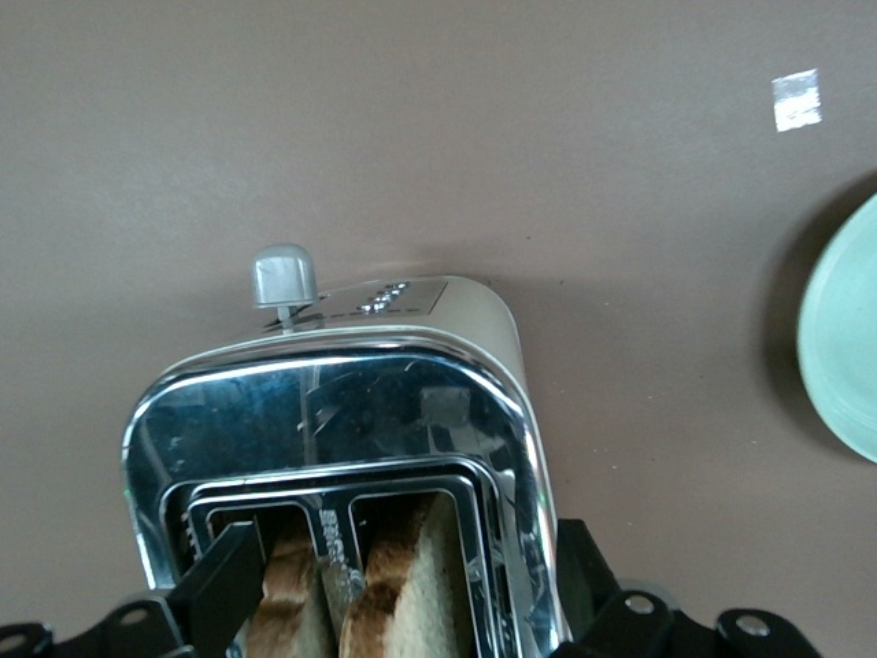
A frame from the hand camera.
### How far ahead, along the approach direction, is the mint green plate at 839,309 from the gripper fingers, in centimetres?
16.2 centimetres

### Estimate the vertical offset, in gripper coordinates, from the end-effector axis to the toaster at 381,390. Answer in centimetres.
up by 4.4 centimetres

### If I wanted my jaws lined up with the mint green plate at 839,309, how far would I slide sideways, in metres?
right by 0.251 metres

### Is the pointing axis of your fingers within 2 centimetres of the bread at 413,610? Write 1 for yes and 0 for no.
0

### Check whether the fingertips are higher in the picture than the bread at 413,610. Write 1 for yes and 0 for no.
1

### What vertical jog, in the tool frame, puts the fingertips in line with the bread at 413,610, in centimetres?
down by 3.4 centimetres

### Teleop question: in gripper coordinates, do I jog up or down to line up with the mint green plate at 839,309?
up

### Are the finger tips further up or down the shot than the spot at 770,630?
up

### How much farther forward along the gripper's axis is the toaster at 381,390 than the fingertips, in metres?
0.010 metres

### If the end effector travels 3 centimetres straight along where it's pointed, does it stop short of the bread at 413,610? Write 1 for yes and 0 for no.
0

